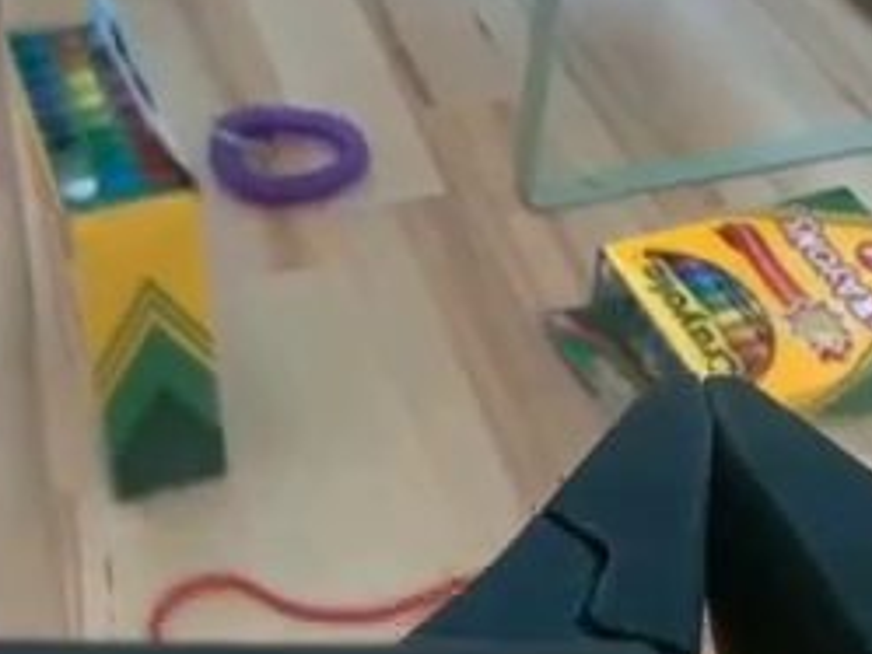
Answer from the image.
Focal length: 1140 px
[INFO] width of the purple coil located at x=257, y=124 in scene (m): 0.053
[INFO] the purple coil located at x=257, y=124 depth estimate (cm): 40.2
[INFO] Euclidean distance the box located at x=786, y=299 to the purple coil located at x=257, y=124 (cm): 19.6
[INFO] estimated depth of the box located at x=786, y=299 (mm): 345
